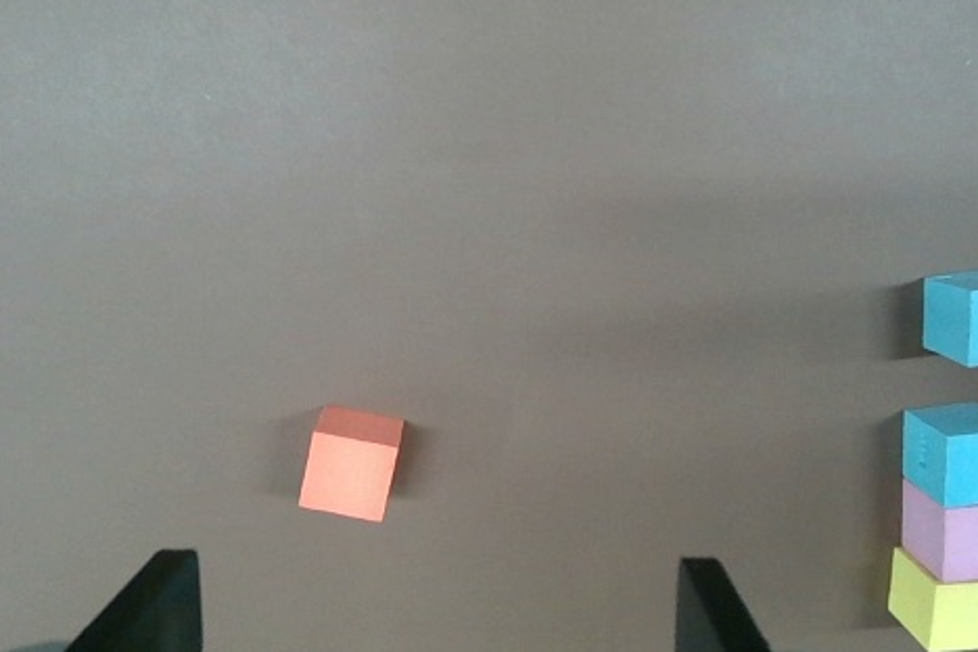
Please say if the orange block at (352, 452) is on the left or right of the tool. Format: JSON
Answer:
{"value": "left"}
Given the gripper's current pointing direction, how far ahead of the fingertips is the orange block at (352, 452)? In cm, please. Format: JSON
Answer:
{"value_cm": 41}
